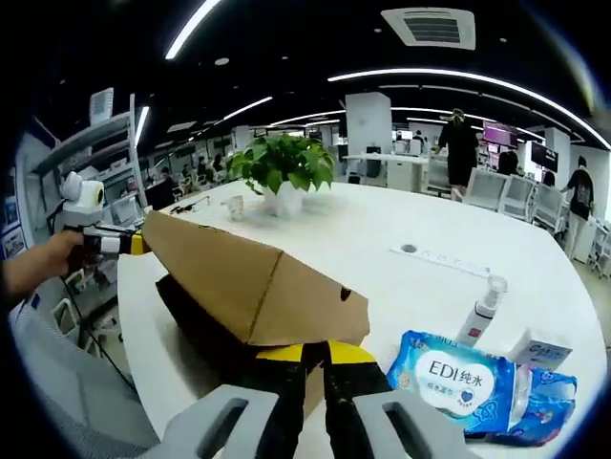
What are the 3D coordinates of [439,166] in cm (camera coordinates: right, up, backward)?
(180.0, 113.9, -235.6)

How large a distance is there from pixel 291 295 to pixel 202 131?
280.51 inches

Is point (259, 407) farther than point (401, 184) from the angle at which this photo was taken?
No

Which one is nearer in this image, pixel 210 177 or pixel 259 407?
pixel 259 407

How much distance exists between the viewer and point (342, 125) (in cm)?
535.1

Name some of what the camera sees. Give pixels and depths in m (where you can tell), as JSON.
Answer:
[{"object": "small carton", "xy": [539, 350]}, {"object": "white table", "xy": [401, 277], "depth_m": 0.364}, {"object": "small pump bottle", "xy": [482, 311], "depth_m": 0.161}, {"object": "grey chair", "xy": [68, 382]}, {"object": "lid", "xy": [247, 283], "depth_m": 0.079}, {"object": "blue wipes pack", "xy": [458, 382], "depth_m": 0.141}]

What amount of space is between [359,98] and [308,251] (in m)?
5.919

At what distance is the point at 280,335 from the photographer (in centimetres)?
8.2

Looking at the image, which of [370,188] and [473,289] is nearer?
[473,289]

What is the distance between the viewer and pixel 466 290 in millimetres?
303

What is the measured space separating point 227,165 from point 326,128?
6014 mm

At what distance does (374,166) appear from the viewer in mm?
4450

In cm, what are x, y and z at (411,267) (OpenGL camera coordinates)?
(20.4, -4.5, -39.0)

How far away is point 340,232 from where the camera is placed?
56.2cm

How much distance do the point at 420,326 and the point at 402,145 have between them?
5.730 meters

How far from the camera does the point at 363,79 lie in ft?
11.828

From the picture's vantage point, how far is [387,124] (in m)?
4.806

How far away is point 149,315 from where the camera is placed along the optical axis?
30.0 centimetres
